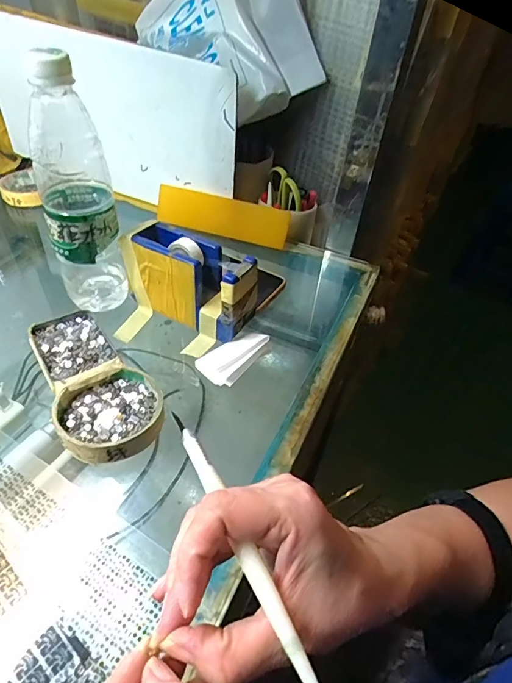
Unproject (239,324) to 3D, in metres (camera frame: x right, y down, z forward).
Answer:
(-0.016, -0.017, 0.419)

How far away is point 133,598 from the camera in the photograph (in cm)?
25.7

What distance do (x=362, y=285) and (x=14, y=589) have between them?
44.8 centimetres

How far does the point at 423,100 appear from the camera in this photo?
49.8cm

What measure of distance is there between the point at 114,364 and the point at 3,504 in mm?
130

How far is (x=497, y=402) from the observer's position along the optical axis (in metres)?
1.569

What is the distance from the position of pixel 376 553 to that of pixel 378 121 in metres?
0.430

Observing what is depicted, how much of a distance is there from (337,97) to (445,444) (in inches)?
64.38

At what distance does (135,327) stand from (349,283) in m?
0.283

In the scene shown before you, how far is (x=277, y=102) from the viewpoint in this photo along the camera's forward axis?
1.774ft

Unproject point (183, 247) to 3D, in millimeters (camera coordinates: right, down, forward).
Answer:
(-70, -90, 405)

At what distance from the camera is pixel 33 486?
304 mm

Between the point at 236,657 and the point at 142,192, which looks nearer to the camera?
the point at 236,657

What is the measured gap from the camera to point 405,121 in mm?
588

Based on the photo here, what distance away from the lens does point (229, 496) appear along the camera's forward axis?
0.186 m

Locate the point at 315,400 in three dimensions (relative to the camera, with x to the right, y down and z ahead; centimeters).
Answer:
(5.5, 5.4, 38.6)

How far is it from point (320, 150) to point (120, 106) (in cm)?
27.6

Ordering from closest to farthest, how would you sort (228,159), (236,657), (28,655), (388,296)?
(236,657) → (28,655) → (228,159) → (388,296)

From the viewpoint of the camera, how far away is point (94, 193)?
0.418 m

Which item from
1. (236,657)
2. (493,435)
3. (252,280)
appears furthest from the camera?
(493,435)

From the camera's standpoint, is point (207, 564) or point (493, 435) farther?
point (493, 435)

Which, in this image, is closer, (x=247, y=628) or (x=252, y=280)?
(x=247, y=628)

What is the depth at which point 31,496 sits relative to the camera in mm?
299
